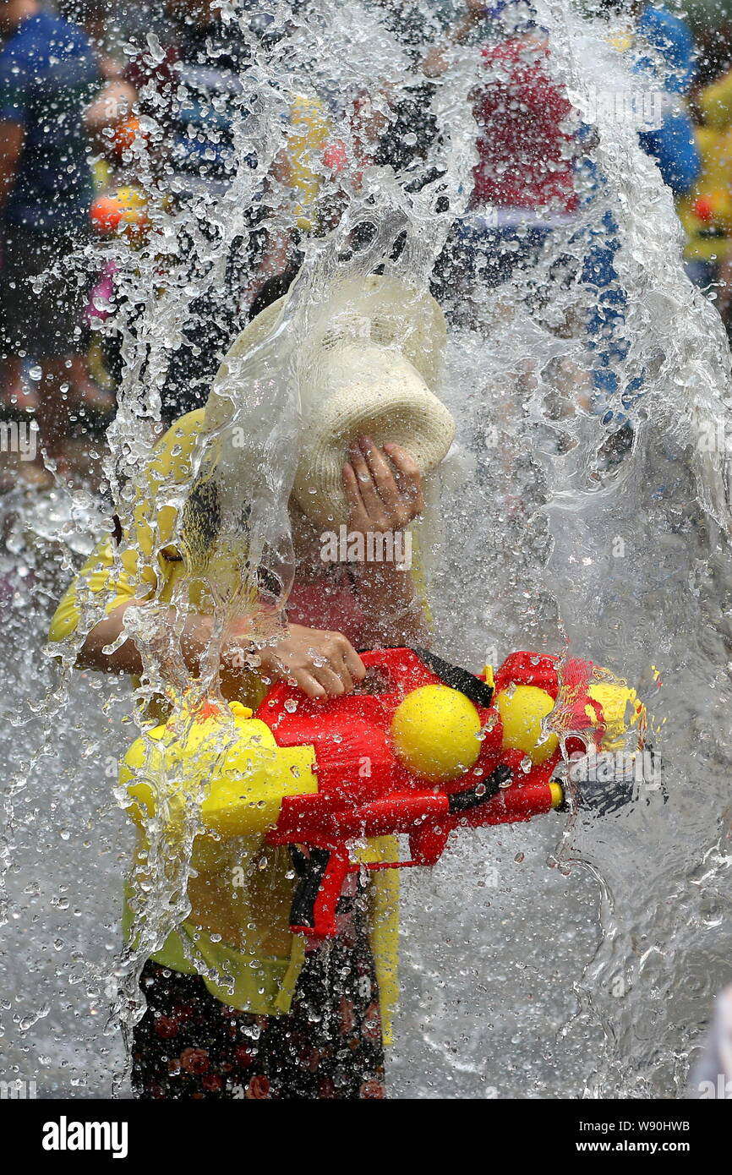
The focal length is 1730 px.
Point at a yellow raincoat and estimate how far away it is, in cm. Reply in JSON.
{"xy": [237, 865], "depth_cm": 198.9}
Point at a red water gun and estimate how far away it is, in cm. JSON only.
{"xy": [425, 758], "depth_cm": 189.0}
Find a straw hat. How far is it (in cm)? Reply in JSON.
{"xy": [362, 383], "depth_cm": 190.2}
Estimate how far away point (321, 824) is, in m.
1.903
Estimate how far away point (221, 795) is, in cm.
187.7
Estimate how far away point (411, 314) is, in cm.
200.3
